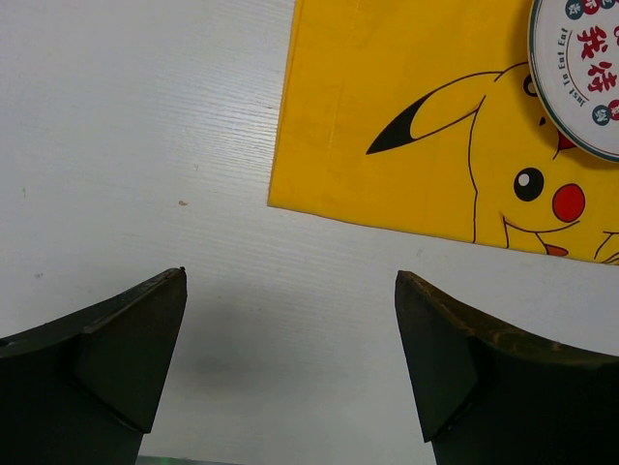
Operator: Tell me the sideways offset of the round white plate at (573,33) relative to the end effector. (Unit: inches) Reply in plain English.
Robot: Maybe 9.4in right.
Operator: Estimate depth: the round white plate. (Unit: inches) Reply in plain English.
Robot: About 12.9in.
